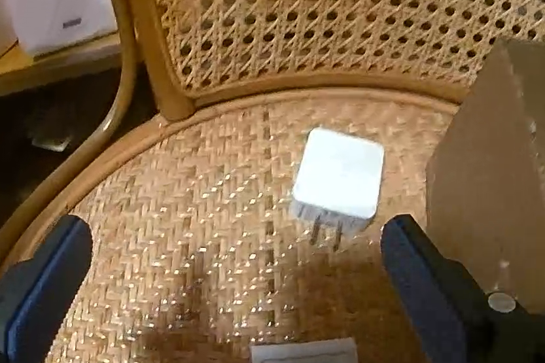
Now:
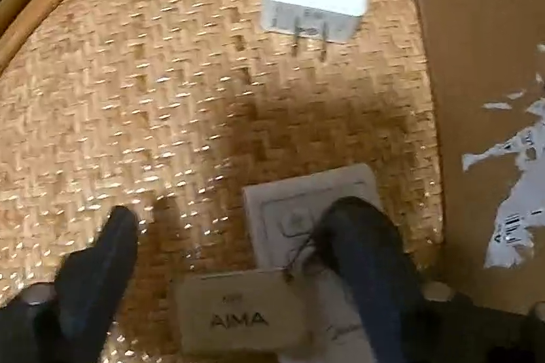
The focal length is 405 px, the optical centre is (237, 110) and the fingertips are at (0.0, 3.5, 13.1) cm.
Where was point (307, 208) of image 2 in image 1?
out of view
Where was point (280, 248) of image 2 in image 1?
out of view
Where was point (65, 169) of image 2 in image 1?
[113, 305]
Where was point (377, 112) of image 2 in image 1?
[374, 294]
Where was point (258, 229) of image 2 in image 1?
out of view
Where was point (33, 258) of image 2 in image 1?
out of view
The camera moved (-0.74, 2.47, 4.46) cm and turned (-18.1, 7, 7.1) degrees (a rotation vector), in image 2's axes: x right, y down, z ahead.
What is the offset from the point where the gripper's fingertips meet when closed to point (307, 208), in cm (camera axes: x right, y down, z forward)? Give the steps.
Match in image 1: out of view, so can't triangulate
Depth by eye: about 14.2 cm
Right of the camera: about 2.5 cm
Down from the camera: about 3.6 cm
Offset = (right, down, depth) - fingertips = (2.5, 3.6, 14.2) - (0.0, 3.5, 13.1) = (2.5, 0.1, 1.1) cm
Between the fingers? maybe
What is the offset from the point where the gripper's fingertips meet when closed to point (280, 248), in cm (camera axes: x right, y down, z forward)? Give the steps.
Match in image 1: out of view, so can't triangulate
Depth by eye: about 13.7 cm
Right of the camera: about 1.5 cm
Down from the camera: about 4.9 cm
Offset = (right, down, depth) - fingertips = (1.5, 4.9, 13.7) - (0.0, 3.5, 13.1) = (1.5, 1.4, 0.6) cm
Between the fingers? maybe
